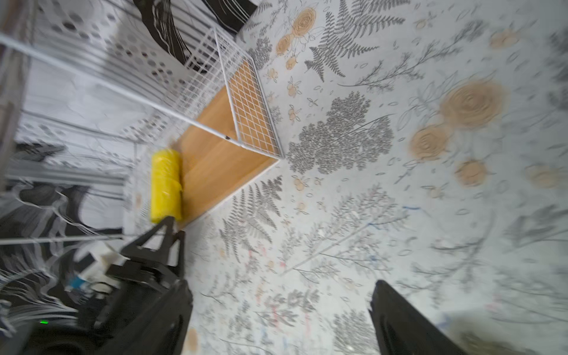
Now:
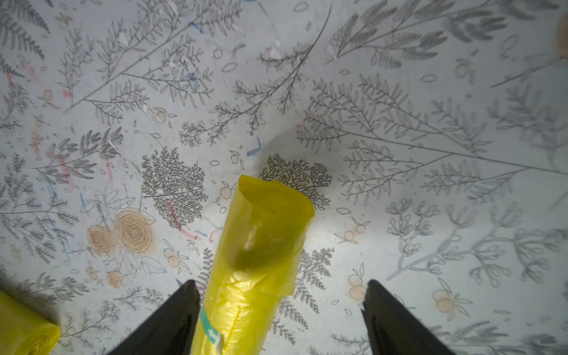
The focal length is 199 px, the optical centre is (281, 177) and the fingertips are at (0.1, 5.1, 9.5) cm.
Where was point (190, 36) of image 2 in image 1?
[370, 231]
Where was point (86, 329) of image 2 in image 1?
out of view
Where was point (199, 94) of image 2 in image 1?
[380, 270]
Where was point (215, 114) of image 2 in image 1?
[396, 286]
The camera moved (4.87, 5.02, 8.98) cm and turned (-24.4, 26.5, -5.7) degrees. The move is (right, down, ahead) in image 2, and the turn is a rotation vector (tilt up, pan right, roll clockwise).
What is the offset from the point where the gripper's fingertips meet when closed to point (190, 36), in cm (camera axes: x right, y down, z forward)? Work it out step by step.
Match in image 1: (370, 231)
Lens distortion: small, but non-square pixels can throw off triangulation
Depth by eye ≈ 13.4 cm
Right of the camera ≈ -6.1 cm
Down from the camera ≈ -8.9 cm
Offset = (right, down, depth) - fingertips = (-6.1, -8.9, 13.4) - (0.1, 5.1, 9.5) = (-6.2, -14.0, 3.9) cm
Would the fingertips close on that exact spot? no
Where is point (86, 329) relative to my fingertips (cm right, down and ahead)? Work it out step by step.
Match in image 1: out of view, so can't triangulate
Depth by eye ≈ 21.5 cm
Right of the camera ≈ -21.1 cm
Down from the camera ≈ 15.3 cm
Offset = (right, down, depth) - fingertips = (-21.1, 15.3, 21.5) - (0.1, 5.1, 9.5) = (-21.2, 10.2, 12.0) cm
Would the fingertips close on that exact spot? no
